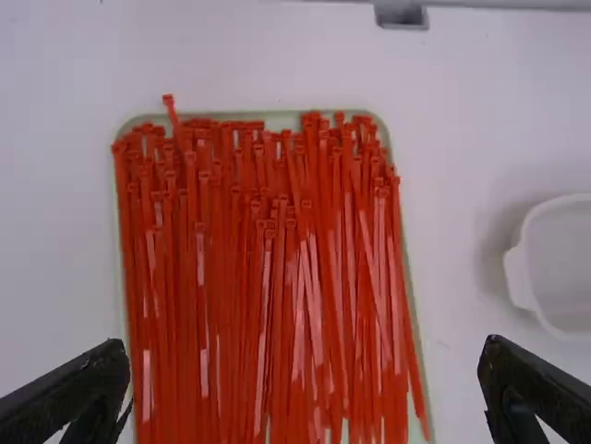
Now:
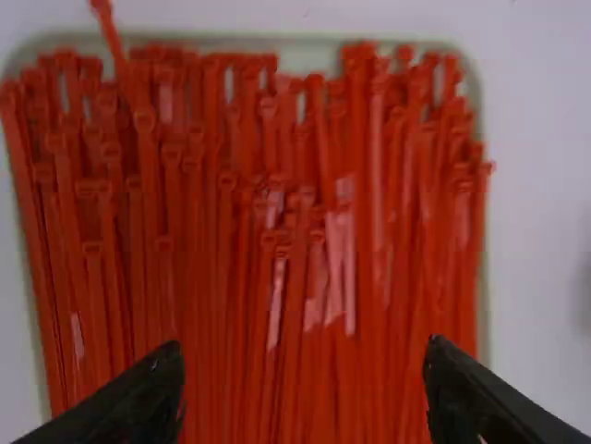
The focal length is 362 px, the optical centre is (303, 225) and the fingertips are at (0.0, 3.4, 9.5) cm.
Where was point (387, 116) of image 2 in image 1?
[330, 151]
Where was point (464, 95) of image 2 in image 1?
[379, 139]
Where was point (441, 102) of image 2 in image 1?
[364, 143]
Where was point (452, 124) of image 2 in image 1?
[371, 155]
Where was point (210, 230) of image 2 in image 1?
[225, 219]
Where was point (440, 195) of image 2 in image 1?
[368, 198]
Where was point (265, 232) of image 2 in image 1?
[259, 220]
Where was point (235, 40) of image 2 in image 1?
[240, 114]
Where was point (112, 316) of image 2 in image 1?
[167, 269]
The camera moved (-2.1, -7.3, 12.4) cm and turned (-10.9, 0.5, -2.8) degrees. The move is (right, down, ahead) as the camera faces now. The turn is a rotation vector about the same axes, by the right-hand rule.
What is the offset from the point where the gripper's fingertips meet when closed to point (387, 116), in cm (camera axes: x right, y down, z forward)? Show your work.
Match in image 1: (330, 151)
Lens distortion: small
Corrected for the turn = (330, 151) rotated by (10.9, -0.5, 2.8) degrees = (334, 77)
Disparity in x = 334 - 387 = -53 px
Pixels from centre = 334 - 303 = 31 px
Depth = (focal length * move right - pixels from centre * move ahead) / disparity = (362 * (-2.1) - 31 * 12.4) / (-53) = (-760.2 - 384.4) / (-53) = -1144.6 / (-53) = 21.6 cm
Right of the camera = (x - centre x) * depth / focal length = (387 - 303) * 21.6 / 362 = 5.0 cm
Down from the camera = (y - centre y) * depth / focal length = (116 - 225) * 21.6 / 362 = -6.5 cm
From the fingertips = (right, down, depth) - fingertips = (5.0, -6.5, 21.6) - (0.0, 3.4, 9.5) = (5.0, -9.9, 12.1) cm
Between the fingers? no
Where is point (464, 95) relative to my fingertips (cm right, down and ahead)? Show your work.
Match in image 1: (379, 139)
Lens distortion: small
Corrected for the turn = (379, 139) rotated by (10.9, -0.5, 2.8) degrees = (387, 66)
Disparity in x = 387 - 464 = -77 px
Pixels from centre = 387 - 303 = 84 px
Depth = (focal length * move right - pixels from centre * move ahead) / disparity = (362 * (-2.1) - 84 * 12.4) / (-77) = (-760.2 - 1041.6) / (-77) = -1801.8 / (-77) = 23.4 cm
Right of the camera ~ 10.6 cm
Down from the camera ~ -8.5 cm
From the fingertips = (right, down, depth) - fingertips = (10.6, -8.5, 23.4) - (0.0, 3.4, 9.5) = (10.6, -11.9, 13.9) cm
Between the fingers? no
